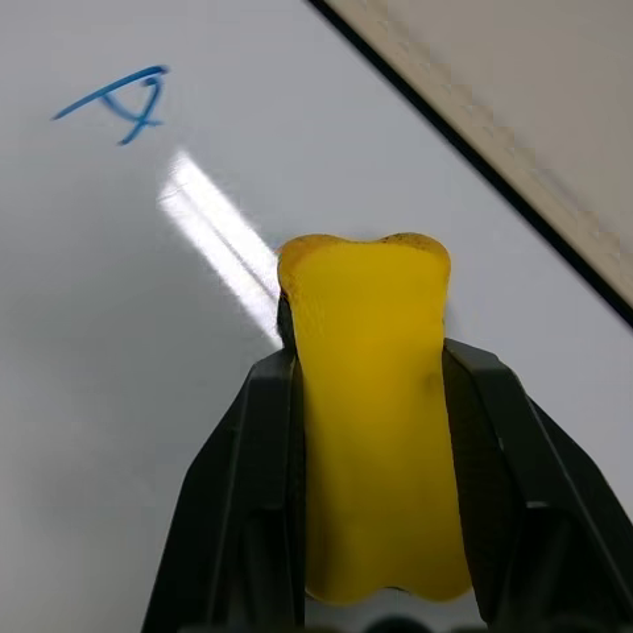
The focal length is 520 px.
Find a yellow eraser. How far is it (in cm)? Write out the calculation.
Pixel: (371, 435)
Endpoints: (362, 242), (384, 587)
Size in the image = sqrt((384 - 362)^2 + (587 - 242)^2) = 346 px
Physical size: about 6.1 cm
Depth = focal length * physical size / size in the image = 520 * 6.1 / 346 = 9.2 cm
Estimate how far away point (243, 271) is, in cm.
12.8
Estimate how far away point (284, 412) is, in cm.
7.4
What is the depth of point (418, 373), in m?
0.09
